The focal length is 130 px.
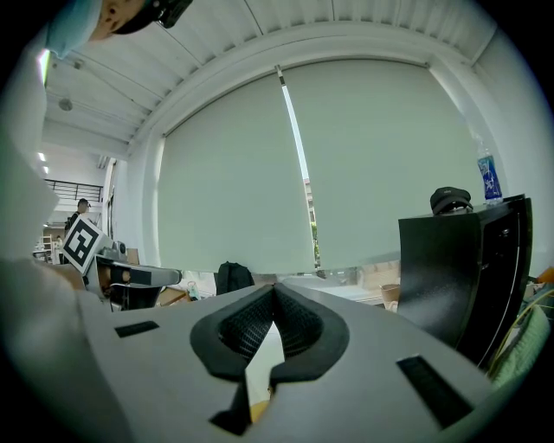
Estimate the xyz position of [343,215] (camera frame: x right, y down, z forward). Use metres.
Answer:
(0.400, -0.015, 0.728)

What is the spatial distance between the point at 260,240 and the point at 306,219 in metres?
0.355

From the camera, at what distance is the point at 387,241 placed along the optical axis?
0.640 meters

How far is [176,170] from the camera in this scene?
1210 mm

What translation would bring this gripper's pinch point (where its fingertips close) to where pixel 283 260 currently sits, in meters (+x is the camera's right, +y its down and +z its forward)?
(0.056, 0.236, 0.754)

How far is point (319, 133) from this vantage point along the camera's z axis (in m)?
0.783

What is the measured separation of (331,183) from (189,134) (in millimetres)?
1593

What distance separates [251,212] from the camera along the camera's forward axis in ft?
3.033

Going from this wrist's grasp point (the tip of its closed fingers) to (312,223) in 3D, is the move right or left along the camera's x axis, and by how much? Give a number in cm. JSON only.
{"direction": "right", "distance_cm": 23.8}

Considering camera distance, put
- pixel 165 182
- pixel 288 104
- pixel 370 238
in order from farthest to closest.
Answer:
pixel 165 182, pixel 288 104, pixel 370 238

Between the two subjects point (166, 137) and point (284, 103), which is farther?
point (166, 137)

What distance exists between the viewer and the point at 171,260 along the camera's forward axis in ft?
3.891

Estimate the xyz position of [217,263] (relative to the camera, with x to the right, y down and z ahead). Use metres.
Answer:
(-0.488, 0.383, 1.002)

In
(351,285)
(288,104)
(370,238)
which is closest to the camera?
(370,238)

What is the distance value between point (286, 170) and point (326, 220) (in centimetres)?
42.8

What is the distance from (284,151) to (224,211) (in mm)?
637

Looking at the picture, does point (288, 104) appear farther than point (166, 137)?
No

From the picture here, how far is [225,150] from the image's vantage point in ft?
3.315

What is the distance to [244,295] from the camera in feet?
0.282

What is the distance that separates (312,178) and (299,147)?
25.0 cm

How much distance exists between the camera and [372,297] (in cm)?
78.0

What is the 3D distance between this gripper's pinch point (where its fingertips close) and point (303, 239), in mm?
749

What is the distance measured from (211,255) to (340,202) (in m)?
1.064

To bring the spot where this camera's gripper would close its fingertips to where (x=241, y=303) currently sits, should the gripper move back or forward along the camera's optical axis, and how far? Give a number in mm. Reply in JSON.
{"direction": "back", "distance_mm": 33}

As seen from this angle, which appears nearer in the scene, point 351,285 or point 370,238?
point 370,238

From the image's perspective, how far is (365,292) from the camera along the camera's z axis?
87.9 cm

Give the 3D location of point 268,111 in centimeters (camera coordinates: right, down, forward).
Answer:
(-6.2, -88.6, 90.8)
